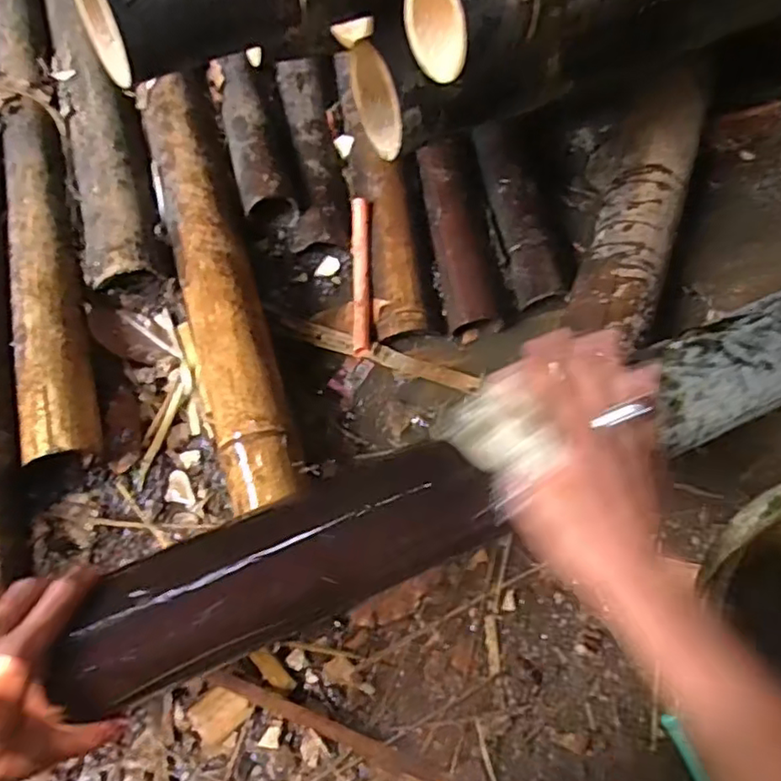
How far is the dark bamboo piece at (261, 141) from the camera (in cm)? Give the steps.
Edges: (233, 55), (278, 226)
True size: about 21.2 cm
Size in the image = sqrt((278 - 233)^2 + (226 - 55)^2) = 177 px
Focal length: about 630 px
Distance from the camera = focal length * true size / size in the image = 630 * 21.2 / 177 = 75.5 cm
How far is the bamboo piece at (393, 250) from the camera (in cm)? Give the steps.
Edges: (362, 134), (397, 335)
True size: about 24.1 cm
Size in the image = sqrt((397 - 362)^2 + (335 - 134)^2) = 204 px
Distance from the camera = focal length * true size / size in the image = 630 * 24.1 / 204 = 74.4 cm
